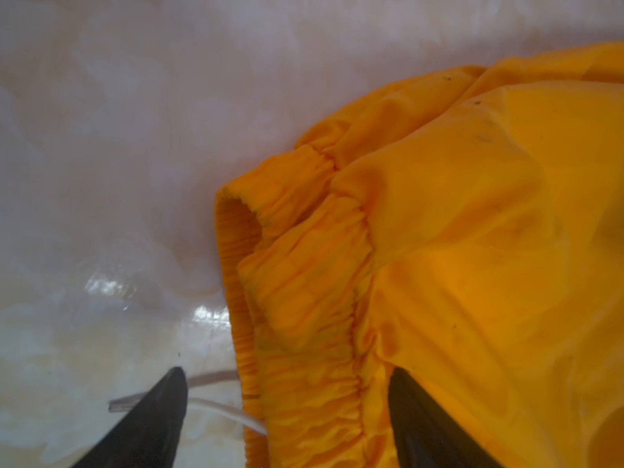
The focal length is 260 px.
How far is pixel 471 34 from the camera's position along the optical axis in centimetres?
13.8

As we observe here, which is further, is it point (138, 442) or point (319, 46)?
point (319, 46)

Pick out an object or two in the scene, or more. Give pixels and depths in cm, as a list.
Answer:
- white drawstring (229, 413): 13.3 cm

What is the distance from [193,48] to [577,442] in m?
0.32

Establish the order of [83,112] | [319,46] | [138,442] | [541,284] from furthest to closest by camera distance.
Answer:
[541,284], [319,46], [83,112], [138,442]

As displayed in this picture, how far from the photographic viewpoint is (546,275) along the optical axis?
0.16 m

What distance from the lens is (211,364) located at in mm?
124

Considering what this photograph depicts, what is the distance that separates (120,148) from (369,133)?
0.10 m

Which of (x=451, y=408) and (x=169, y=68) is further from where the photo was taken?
(x=451, y=408)

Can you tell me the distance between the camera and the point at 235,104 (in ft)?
0.34

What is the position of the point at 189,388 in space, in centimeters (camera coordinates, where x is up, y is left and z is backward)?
(-7.1, 6.0, -12.3)

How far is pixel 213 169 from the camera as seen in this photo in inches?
4.18

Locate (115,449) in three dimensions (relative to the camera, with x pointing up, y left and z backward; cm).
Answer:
(-4.7, 4.6, -5.7)

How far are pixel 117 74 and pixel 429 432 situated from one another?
144 mm

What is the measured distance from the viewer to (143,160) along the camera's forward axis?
96 millimetres

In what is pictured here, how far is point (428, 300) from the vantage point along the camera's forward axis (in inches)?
5.55

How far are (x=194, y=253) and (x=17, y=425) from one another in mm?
99

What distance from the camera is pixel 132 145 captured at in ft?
0.31
